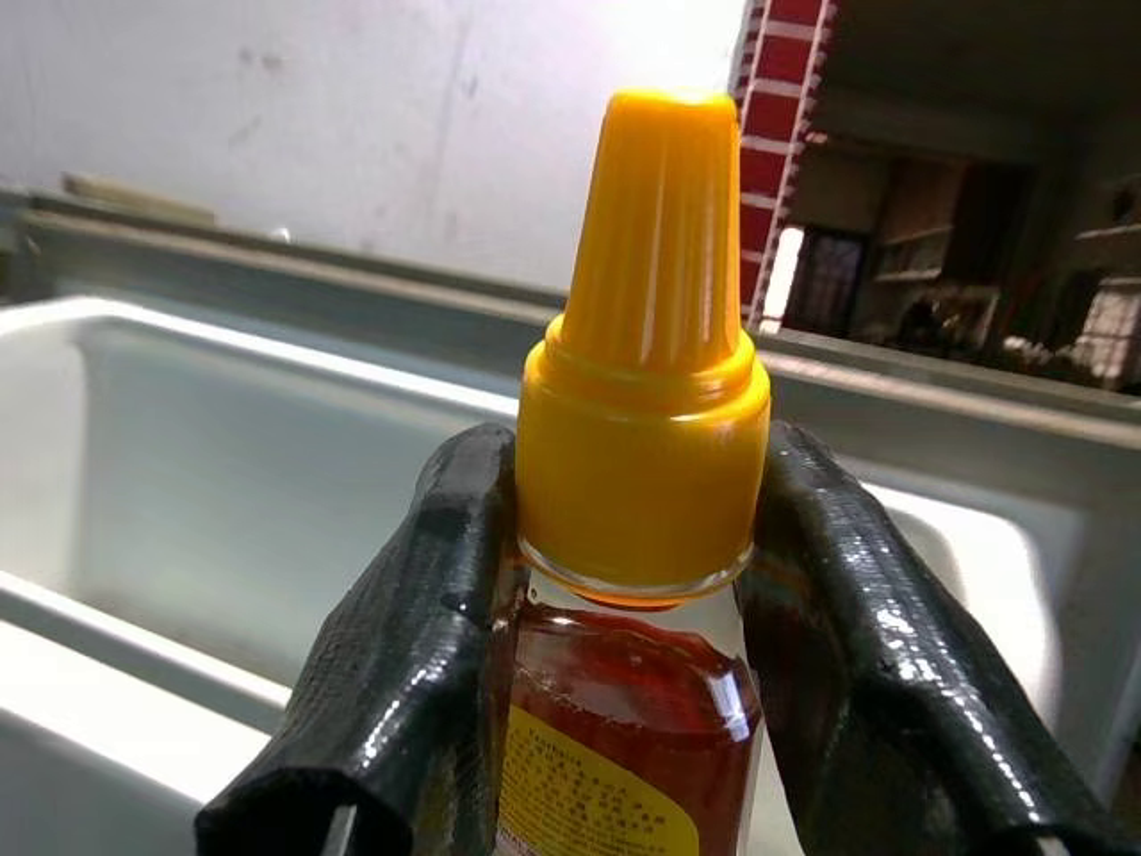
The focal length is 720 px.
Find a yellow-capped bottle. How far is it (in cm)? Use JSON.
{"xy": [644, 409], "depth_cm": 6.9}
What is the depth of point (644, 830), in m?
0.086
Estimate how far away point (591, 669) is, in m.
0.082
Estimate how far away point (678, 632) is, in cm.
8.2
